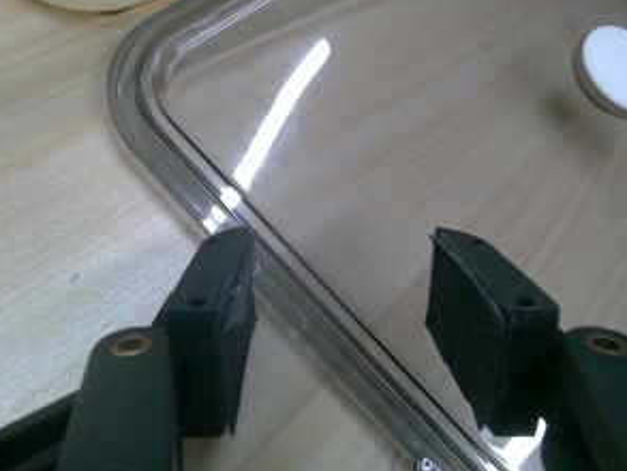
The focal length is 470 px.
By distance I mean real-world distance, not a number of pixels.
The direct distance between point 3,56 and point 73,210 works out to 0.048 m.
The camera depth at point 73,210 is 0.107 m.
The actual distance between point 283,120 and point 578,356 is close to 0.101 m.
